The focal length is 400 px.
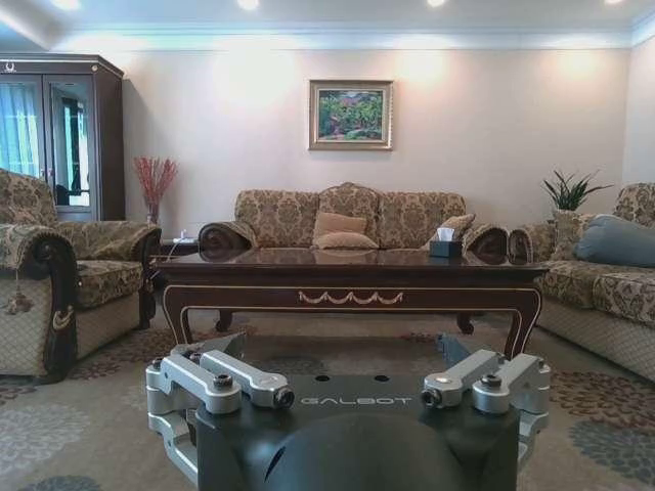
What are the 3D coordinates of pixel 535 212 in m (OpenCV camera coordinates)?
(2.062, -0.353, 3.849)

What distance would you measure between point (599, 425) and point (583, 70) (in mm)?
3649

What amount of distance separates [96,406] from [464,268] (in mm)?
1575

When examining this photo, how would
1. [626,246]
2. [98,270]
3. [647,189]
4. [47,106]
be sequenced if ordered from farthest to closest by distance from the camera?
1. [47,106]
2. [647,189]
3. [626,246]
4. [98,270]

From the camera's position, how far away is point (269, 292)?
178.3cm

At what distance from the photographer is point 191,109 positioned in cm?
387.4

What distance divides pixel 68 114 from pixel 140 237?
196.9 cm

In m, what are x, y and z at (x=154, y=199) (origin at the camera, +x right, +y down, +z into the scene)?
(-1.583, -0.460, 3.764)

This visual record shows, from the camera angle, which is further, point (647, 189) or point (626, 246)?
point (647, 189)

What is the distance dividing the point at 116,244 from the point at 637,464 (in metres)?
2.557

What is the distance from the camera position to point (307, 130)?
3.859 metres

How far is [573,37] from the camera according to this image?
3.749m

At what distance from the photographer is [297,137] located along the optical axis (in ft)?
12.683

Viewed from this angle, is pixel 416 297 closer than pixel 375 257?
Yes

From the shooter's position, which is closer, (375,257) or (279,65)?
(375,257)

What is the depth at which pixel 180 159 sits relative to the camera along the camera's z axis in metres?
3.912

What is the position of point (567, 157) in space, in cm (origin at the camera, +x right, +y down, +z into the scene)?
(235.2, -88.2, 381.1)

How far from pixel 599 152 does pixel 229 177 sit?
3.566 m

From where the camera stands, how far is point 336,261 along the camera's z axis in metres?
1.868

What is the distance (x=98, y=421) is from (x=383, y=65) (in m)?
3.631

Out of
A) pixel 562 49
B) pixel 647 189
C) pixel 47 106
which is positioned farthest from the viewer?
pixel 562 49

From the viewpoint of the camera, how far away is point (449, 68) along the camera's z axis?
12.416 feet

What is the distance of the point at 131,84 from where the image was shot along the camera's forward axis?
152.43 inches
